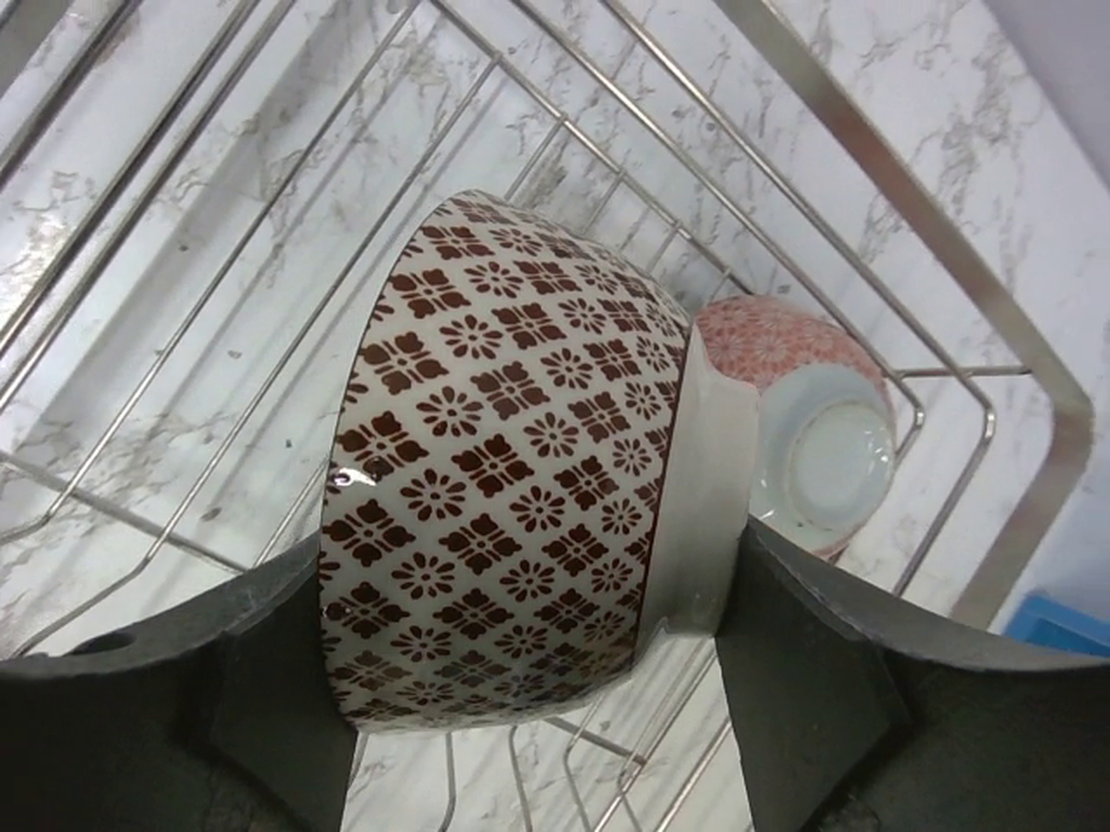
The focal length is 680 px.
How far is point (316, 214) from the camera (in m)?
0.240
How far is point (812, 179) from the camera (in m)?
0.309
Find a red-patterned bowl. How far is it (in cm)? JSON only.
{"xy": [826, 416], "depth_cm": 23.2}
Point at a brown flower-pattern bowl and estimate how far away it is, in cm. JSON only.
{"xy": [545, 449], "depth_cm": 10.2}
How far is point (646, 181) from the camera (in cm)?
28.1
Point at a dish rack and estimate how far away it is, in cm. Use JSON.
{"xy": [214, 207], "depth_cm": 22.8}
